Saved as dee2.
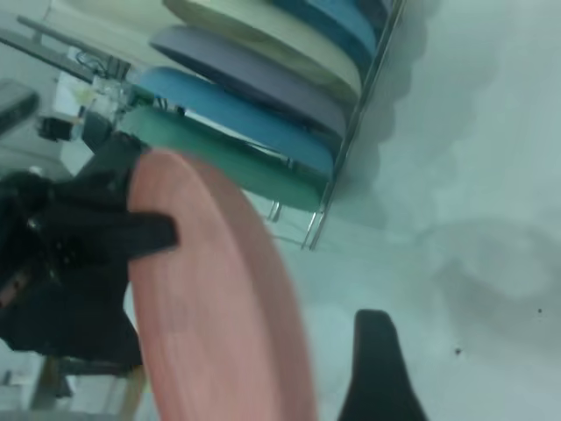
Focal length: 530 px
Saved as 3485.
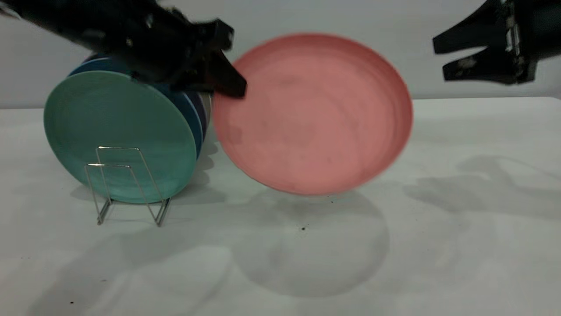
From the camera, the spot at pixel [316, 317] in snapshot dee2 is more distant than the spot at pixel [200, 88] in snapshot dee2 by 12.8 cm.
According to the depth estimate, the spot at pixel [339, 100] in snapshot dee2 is 47.1 cm from the camera.
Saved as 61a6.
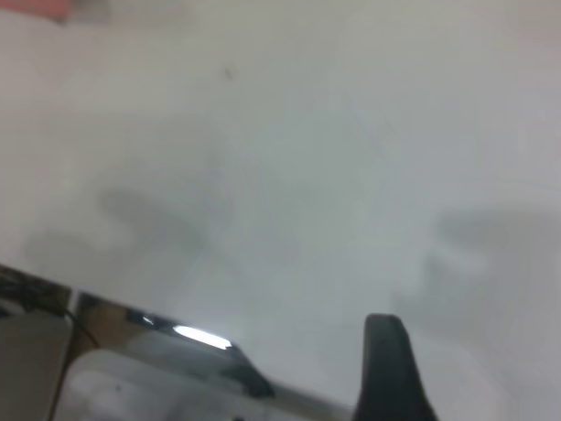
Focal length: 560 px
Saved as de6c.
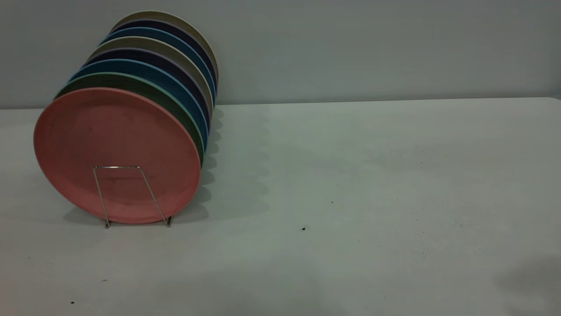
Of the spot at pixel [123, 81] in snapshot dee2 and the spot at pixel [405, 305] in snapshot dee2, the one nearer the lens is the spot at pixel [405, 305] in snapshot dee2.
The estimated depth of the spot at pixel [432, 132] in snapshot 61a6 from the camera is 48.1 cm.
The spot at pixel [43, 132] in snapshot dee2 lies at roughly 265.3 cm from the camera.
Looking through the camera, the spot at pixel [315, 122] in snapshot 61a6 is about 50.5 cm away.
